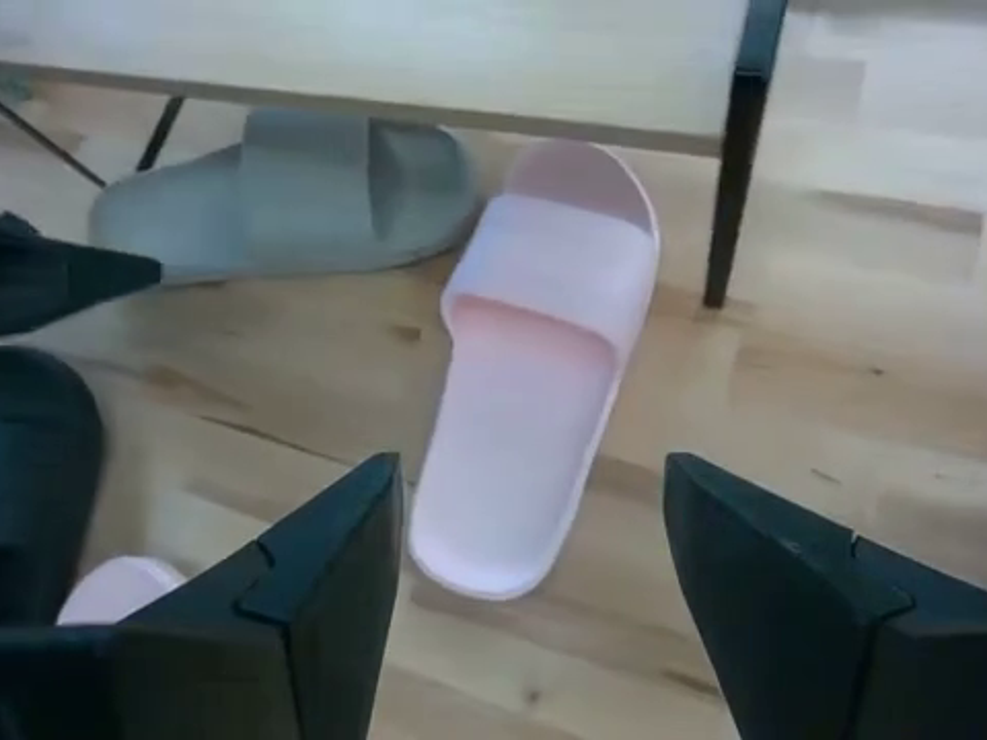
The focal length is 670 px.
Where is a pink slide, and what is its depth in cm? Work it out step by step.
Location: (531, 381)
Edge pixels: (451, 342), (614, 400)
Size in the image = √((614 − 451)² + (400 − 342)²) = 173 px
True size ≈ 9.0 cm
Depth = focal length × true size / size in the image = 670 × 9.0 / 173 = 34.9 cm
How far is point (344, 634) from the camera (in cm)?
7.4
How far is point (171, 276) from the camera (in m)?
0.439
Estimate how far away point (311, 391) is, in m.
0.400
